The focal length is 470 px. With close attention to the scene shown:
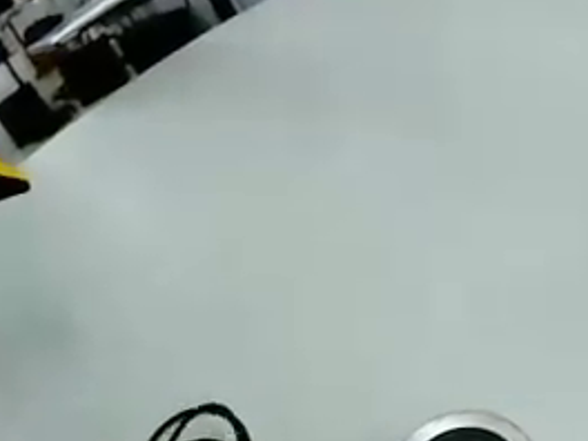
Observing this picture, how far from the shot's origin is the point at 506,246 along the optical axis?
175mm

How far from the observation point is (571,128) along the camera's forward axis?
21.5 centimetres

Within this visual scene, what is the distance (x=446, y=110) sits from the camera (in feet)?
0.864

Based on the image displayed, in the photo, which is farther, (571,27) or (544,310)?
(571,27)

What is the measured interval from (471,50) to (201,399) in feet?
0.968

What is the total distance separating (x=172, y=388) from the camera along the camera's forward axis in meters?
0.174

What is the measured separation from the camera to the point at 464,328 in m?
0.154

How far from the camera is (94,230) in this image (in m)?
0.294

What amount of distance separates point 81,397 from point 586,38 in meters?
0.390

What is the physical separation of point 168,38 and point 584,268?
2577mm

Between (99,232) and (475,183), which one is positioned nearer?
(475,183)

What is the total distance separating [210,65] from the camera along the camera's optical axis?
48.5 cm

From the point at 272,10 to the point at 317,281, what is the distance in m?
0.515

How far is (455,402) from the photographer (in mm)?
135

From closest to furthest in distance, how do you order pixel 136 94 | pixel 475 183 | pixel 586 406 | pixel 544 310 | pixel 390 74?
pixel 586 406 → pixel 544 310 → pixel 475 183 → pixel 390 74 → pixel 136 94

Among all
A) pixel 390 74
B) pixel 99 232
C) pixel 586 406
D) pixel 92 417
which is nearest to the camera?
pixel 586 406

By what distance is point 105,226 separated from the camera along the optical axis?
292 mm

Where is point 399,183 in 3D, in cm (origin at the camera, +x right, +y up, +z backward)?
(5.2, 1.8, -22.5)

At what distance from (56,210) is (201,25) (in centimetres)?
213.6

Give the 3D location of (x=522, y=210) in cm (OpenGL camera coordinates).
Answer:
(9.8, 0.5, -18.5)

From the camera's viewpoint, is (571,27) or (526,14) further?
(526,14)

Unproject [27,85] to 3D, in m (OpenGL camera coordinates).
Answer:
(-2.059, 1.113, -3.196)

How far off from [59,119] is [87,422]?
3.813m
